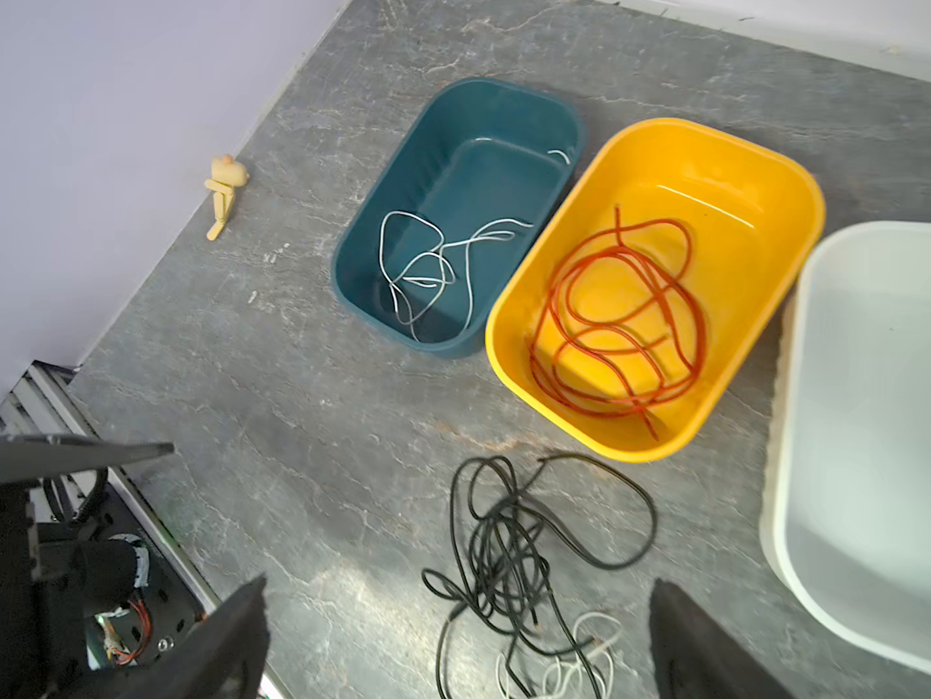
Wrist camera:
| the yellow bin at x=679, y=170 vertical misalignment, end effector frame | up: 0.050 metres |
| pre-approach gripper alignment for the teal bin at x=481, y=164 | right: 0.033 metres, then up: 0.047 metres |
| fingertip-to-white plastic tub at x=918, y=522 lateral offset | right: 0.308 metres |
| gripper lateral delta to the yellow bin at x=679, y=170 | right: 0.197 metres |
